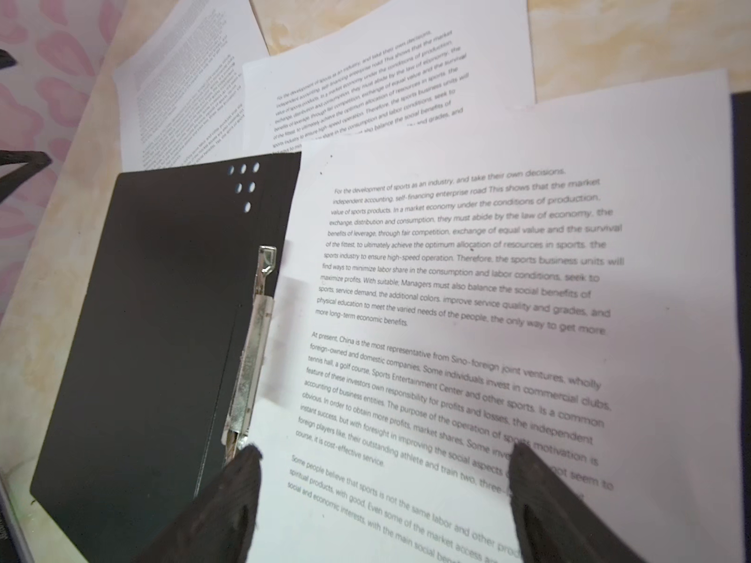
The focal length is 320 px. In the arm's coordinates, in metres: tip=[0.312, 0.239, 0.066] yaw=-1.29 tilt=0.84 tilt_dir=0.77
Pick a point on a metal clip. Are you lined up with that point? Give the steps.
Metal clip: at (261, 315)
Where the gripper would land, going straight down: (436, 430)
Offset right in the image ≈ -0.091 m
Offset up in the image ≈ 0.052 m
Image right, in the arm's axes = (cos(yaw), sin(yaw)) = (cos(-1.29), sin(-1.29)) = (0.277, -0.961)
Image up, in the arm's axes = (-sin(yaw), cos(yaw)) = (0.961, 0.277)
Move = offset right × image right + offset up × image up = -0.091 × (0.277, -0.961) + 0.052 × (0.961, 0.277) = (0.025, 0.102) m
Goal = tip + move = (0.312, 0.239) + (0.025, 0.102) = (0.337, 0.341) m
Length of the move = √(0.025² + 0.102²) = 0.105 m
Lined up (within 0.02 m)? 0.105 ≥ 0.02, so no
